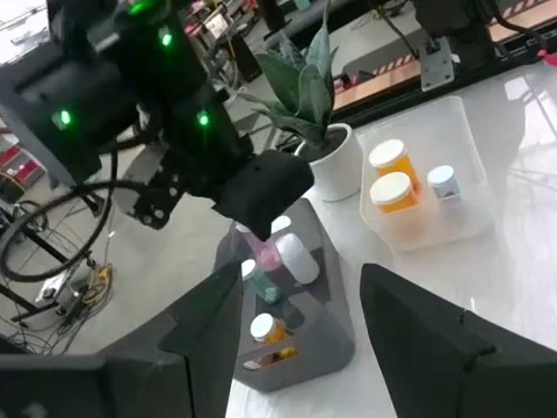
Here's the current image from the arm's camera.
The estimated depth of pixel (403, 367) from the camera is 0.080 m.
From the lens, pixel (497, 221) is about 0.391 m away.
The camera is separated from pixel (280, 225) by 0.491 m.
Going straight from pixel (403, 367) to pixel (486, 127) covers 0.503 m.
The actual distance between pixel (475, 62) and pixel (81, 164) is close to 0.578 m.
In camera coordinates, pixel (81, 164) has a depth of 0.225 m.
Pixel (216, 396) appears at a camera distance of 0.075 m.
